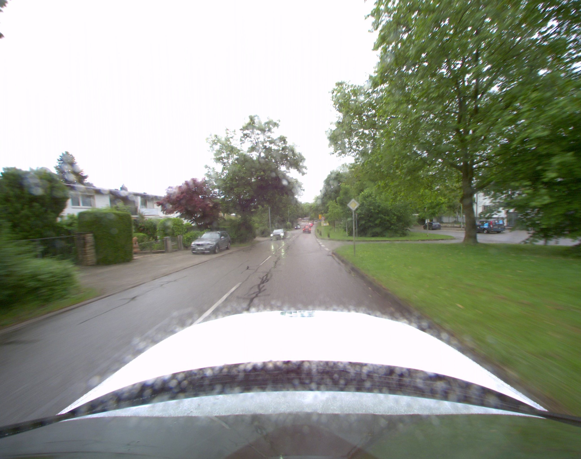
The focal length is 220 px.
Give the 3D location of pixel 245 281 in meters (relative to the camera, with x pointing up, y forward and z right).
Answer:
(-1.53, 6.28, -1.42)

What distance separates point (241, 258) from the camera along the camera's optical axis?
11795 millimetres

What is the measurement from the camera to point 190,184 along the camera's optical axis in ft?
68.5

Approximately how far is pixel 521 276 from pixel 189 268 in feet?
35.8

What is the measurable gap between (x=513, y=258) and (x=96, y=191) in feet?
98.2

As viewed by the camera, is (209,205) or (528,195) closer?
(528,195)

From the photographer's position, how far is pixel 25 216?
10099mm

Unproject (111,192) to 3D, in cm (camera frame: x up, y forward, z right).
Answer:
(354, 2171, -1830)

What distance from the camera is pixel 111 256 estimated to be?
34.4ft

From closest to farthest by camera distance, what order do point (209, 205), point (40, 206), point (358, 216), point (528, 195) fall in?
1. point (528, 195)
2. point (40, 206)
3. point (209, 205)
4. point (358, 216)

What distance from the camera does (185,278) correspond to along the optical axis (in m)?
7.40

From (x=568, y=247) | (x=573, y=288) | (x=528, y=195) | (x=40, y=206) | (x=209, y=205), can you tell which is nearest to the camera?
(x=573, y=288)

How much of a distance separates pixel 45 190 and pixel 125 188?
884 inches

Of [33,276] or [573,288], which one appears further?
[33,276]

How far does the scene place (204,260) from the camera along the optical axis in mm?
11991

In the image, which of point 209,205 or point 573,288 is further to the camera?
point 209,205

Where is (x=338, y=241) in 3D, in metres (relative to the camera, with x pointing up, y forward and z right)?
(-1.34, 22.67, 4.60)

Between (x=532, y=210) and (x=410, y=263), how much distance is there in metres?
6.37

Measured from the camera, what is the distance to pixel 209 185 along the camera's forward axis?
22750 mm

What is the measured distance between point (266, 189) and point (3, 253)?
17.7m

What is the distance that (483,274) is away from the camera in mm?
5508

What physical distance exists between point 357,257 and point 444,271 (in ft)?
11.5

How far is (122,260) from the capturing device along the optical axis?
1105 centimetres
